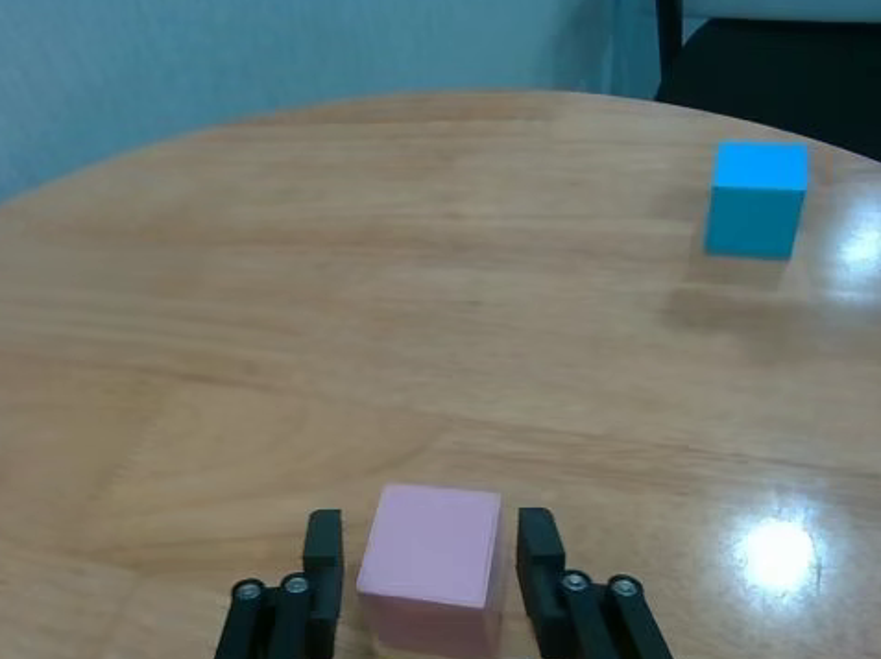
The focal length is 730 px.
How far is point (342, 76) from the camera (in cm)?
66.4
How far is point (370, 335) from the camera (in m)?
0.274
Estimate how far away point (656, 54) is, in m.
1.209
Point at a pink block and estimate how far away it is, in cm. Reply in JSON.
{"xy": [433, 569], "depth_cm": 16.6}
